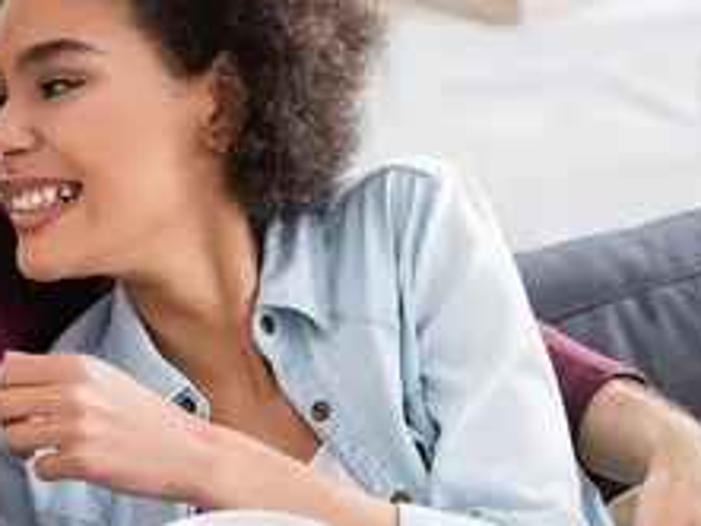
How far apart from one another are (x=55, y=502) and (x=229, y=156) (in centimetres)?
27

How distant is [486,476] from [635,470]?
0.14m

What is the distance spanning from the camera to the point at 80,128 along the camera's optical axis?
1.57 m

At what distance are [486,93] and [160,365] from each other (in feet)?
10.1

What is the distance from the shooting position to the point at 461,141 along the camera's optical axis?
170 inches

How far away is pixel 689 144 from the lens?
4295 mm

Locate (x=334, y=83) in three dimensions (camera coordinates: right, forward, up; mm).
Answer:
(-11, 1672, 122)

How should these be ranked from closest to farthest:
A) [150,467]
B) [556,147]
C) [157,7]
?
[150,467], [157,7], [556,147]

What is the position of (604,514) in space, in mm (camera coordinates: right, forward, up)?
(171, 1667, -170)

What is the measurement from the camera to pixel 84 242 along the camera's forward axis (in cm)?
155

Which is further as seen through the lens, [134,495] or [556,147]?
[556,147]

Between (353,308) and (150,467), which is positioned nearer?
(150,467)

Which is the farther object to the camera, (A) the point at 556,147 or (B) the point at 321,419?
(A) the point at 556,147

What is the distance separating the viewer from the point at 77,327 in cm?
164

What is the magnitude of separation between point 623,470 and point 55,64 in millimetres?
466

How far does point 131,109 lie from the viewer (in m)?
1.58

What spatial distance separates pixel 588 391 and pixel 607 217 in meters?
2.27

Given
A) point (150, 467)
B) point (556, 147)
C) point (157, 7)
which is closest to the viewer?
point (150, 467)

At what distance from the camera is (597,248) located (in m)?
2.01

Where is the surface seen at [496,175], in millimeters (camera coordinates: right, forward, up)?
(244, 4137, 146)

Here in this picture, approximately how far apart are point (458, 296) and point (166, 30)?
260 millimetres

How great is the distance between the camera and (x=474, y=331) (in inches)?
63.4

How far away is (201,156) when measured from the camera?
1644mm
